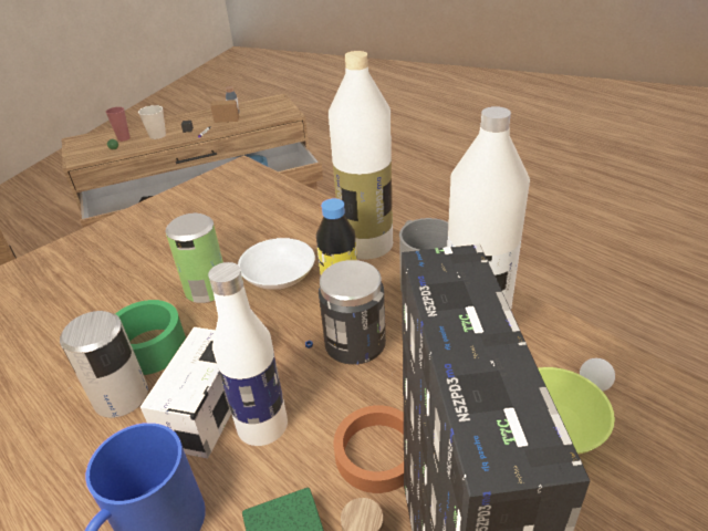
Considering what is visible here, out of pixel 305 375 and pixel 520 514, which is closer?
pixel 520 514

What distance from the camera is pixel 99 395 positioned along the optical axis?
0.687 metres

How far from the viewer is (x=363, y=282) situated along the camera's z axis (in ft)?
2.329

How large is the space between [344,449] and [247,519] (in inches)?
5.20

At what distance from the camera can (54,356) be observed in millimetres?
807

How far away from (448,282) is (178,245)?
0.513 metres

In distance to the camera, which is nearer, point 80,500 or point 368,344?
point 80,500

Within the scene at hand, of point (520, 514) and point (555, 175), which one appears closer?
point (520, 514)

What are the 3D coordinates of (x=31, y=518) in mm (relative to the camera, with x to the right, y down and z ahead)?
(-338, 265, 620)

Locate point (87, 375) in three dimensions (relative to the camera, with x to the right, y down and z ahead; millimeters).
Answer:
(-300, 124, 666)

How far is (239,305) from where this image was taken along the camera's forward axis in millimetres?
566

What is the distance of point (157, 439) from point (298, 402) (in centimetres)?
18.2

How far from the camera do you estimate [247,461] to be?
2.156ft

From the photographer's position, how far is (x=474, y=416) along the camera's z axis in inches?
12.18

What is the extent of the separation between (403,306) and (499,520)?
0.629ft

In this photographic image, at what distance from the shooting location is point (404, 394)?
1.688ft

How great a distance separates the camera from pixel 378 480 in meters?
0.602
